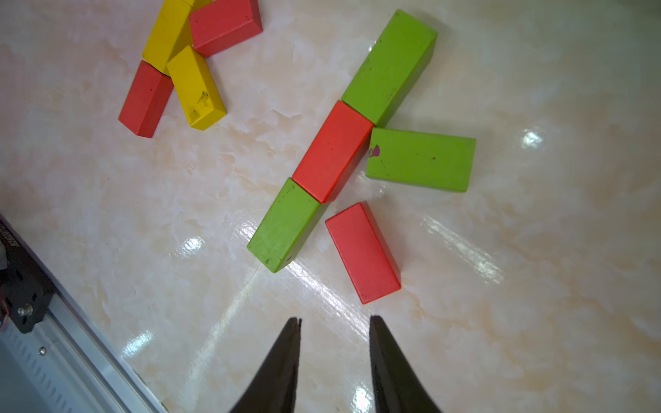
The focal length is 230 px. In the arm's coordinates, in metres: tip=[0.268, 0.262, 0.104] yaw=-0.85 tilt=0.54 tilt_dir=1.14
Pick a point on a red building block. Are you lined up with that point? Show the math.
Red building block: pixel (150, 91)
Where the gripper would land: (356, 280)
Error right in the image: about -0.204 m
Error up in the image: about 0.151 m
Image right, in the arm's axes = (cos(yaw), sin(yaw)) = (cos(-0.85), sin(-0.85)) = (0.660, -0.751)
Image up, in the arm's axes = (-sin(yaw), cos(yaw)) = (0.751, 0.660)
Move = error right * image right + error up * image up = -0.204 * (0.660, -0.751) + 0.151 * (0.751, 0.660) = (-0.021, 0.253) m
Target = tip + move = (0.268, 0.262) + (-0.021, 0.253) = (0.247, 0.515) m
Length of the move = sqrt((-0.021)^2 + 0.253^2) = 0.254 m
Lined up (within 0.02 m)? 0.254 >= 0.02, so no
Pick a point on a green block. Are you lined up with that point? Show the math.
Green block: pixel (398, 59)
Where the gripper would land: (356, 280)
Error right in the image: about 0.029 m
Error up in the image: about 0.139 m
Image right, in the arm's axes = (cos(yaw), sin(yaw)) = (cos(-0.85), sin(-0.85)) = (0.660, -0.751)
Image up, in the arm's axes = (-sin(yaw), cos(yaw)) = (0.751, 0.660)
Move = error right * image right + error up * image up = 0.029 * (0.660, -0.751) + 0.139 * (0.751, 0.660) = (0.124, 0.070) m
Target = tip + move = (0.268, 0.262) + (0.124, 0.070) = (0.392, 0.332) m
Length of the move = sqrt(0.124^2 + 0.070^2) = 0.142 m
Lined up (within 0.02 m)? 0.142 >= 0.02, so no
